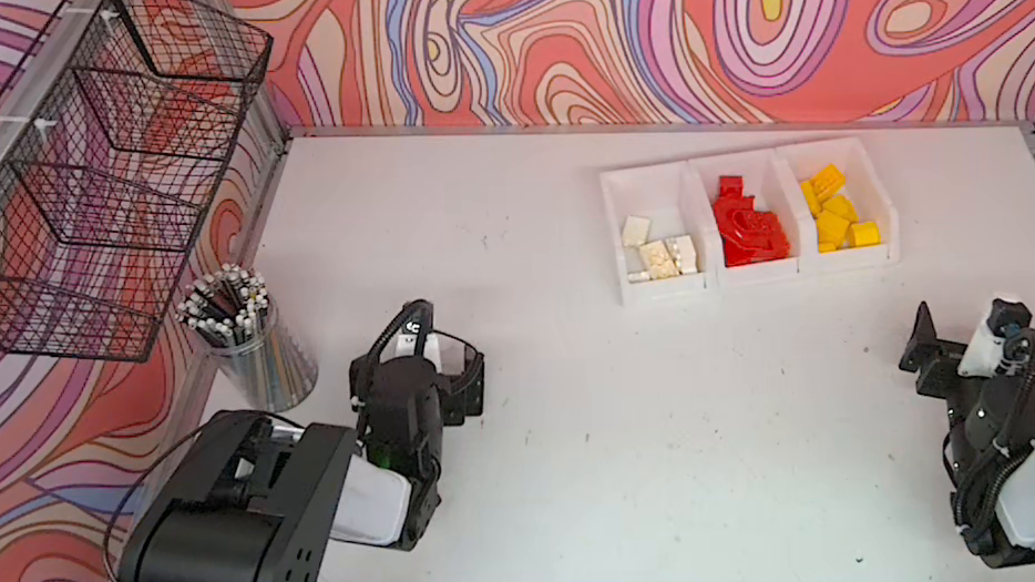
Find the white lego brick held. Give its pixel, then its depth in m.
(659, 262), 1.064 m
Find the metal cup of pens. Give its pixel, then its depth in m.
(229, 310), 0.854 m
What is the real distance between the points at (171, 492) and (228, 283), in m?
0.397
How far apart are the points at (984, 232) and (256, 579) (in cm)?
99.8
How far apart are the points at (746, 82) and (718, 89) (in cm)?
4.3
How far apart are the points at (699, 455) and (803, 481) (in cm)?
11.7
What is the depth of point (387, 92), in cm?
124.1
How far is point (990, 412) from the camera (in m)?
0.714
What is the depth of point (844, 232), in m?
1.086
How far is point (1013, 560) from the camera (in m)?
0.698
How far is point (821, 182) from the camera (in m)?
1.132
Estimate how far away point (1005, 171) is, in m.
1.233
